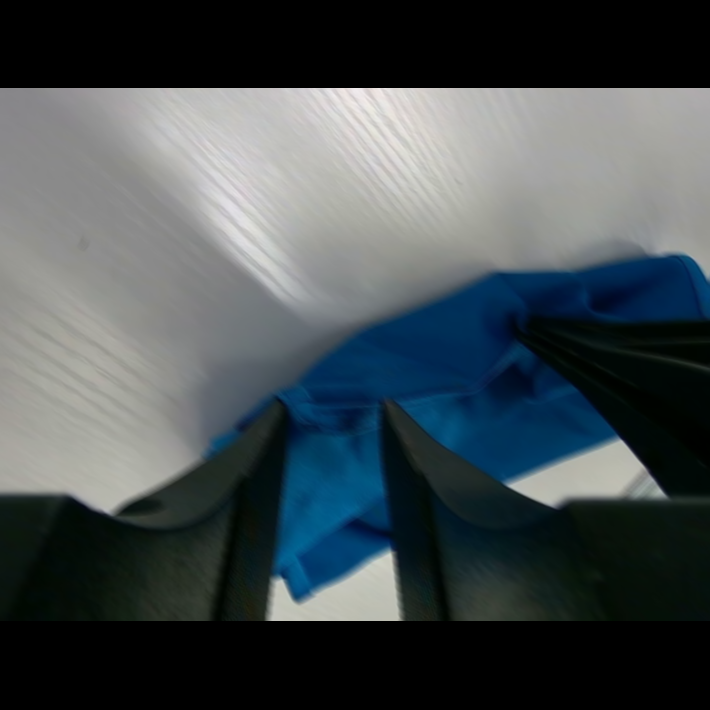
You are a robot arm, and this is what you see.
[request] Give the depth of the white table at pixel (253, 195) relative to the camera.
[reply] 16.3 cm
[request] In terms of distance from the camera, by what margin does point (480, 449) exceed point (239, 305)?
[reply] 6.4 cm
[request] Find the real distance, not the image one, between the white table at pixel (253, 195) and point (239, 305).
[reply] 3.9 cm
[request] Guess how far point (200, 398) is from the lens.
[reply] 18.5 cm
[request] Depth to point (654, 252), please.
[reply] 26.5 cm
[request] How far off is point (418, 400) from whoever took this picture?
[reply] 19.2 cm
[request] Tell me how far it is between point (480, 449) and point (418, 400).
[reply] 6.7 cm
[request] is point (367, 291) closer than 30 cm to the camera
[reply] Yes
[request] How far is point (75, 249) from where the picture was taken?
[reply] 14.7 cm
